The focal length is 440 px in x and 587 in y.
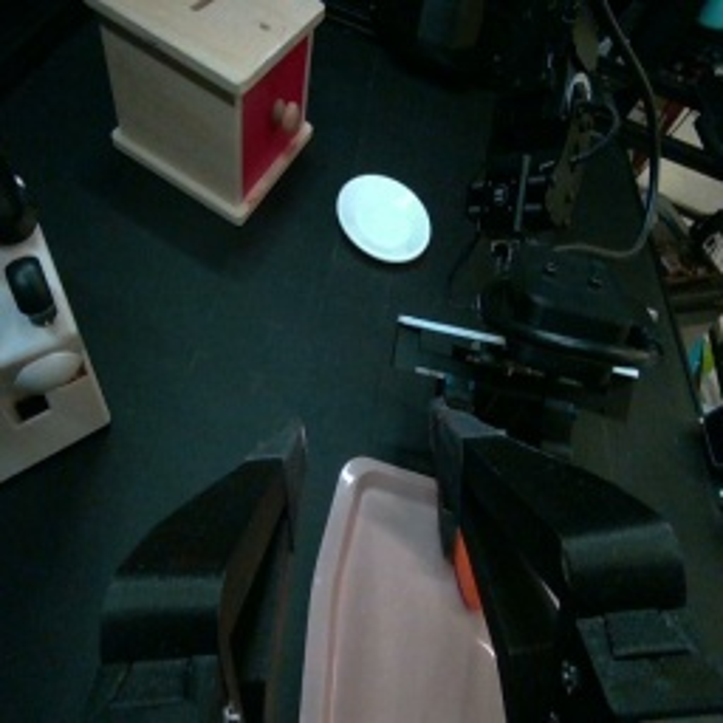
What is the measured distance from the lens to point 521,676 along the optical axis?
0.099 metres

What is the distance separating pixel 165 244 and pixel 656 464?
47.3cm

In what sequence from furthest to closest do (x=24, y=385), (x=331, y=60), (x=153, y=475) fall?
(x=331, y=60), (x=153, y=475), (x=24, y=385)

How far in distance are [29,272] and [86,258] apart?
0.221 meters

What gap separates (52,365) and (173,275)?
165 millimetres

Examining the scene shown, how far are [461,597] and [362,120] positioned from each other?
0.423 metres

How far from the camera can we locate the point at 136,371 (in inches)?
13.35

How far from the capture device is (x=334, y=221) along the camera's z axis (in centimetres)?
45.4

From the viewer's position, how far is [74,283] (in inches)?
14.19

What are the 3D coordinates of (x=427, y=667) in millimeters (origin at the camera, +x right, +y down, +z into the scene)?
(42, 148, 286)

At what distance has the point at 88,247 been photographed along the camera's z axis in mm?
379

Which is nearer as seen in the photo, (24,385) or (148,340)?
(24,385)

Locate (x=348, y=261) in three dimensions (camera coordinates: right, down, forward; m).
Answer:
(-0.014, -0.076, 0.434)

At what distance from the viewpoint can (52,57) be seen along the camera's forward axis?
18.66 inches

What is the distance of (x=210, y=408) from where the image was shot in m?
0.338

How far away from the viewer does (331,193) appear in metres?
0.472

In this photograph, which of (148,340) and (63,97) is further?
(63,97)

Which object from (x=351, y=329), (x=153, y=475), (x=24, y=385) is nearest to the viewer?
(x=24, y=385)

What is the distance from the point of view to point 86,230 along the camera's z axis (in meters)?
0.386

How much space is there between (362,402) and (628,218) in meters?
0.434

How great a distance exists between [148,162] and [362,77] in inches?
11.44

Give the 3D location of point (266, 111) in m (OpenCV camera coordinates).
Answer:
(-0.090, -0.178, 0.412)
